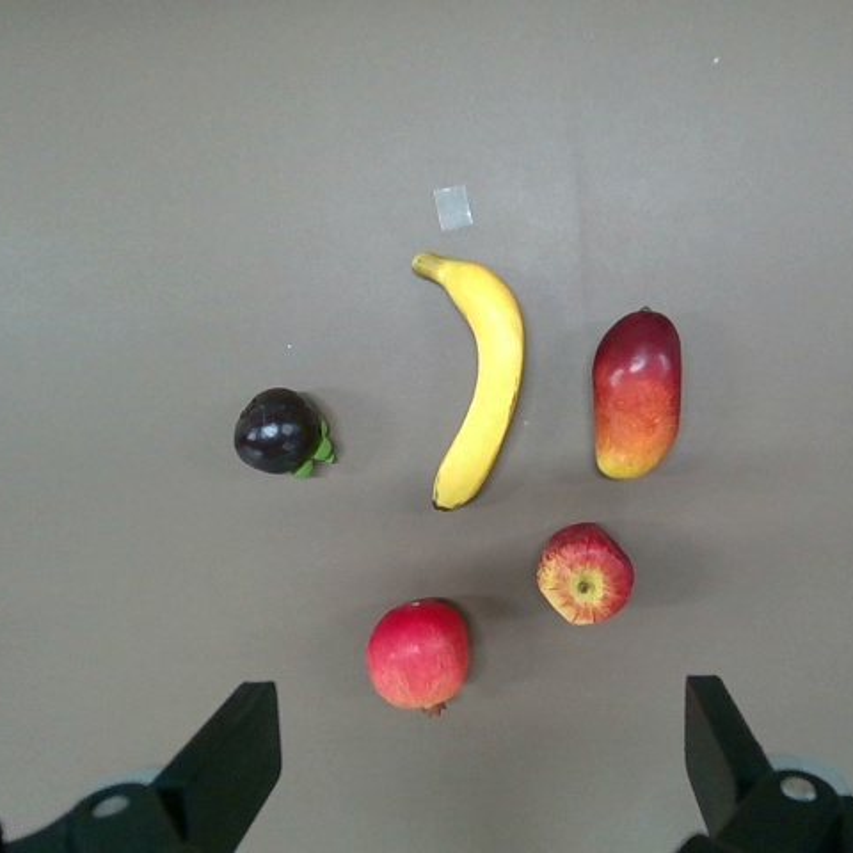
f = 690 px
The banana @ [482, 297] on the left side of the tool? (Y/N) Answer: Y
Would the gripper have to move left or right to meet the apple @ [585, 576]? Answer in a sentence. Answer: Aligning the TCP with the apple @ [585, 576] requires a shift to the right.
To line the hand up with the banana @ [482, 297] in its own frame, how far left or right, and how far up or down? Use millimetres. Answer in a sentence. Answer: To line the gripper up with the banana @ [482, 297] in its own frame, it should move 24 mm to the left and 130 mm up.
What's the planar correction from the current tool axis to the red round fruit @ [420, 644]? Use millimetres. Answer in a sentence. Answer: The sideways and vertical offset from the gripper's axis to the red round fruit @ [420, 644] is 69 mm to the left and 118 mm down.
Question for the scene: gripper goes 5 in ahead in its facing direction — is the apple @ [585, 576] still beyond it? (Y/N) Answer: Y
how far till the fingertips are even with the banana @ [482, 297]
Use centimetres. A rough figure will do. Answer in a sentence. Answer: Projected onto the approach axis, the distance from the fingertips to the banana @ [482, 297] comes to 34 cm.
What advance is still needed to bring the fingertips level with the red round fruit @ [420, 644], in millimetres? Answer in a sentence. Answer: Depth-wise, along the approach, the red round fruit @ [420, 644] lies in front of the fingers by 324 mm.
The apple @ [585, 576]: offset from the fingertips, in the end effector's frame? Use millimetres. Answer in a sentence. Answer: The fingertips will meet the apple @ [585, 576] after a gripper-frame move of 49 mm to the right, 66 mm down and 316 mm forward.
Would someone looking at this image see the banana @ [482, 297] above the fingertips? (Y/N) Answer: Y.
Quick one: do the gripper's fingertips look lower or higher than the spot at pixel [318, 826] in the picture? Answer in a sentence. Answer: The gripper's fingertips are higher in the picture.
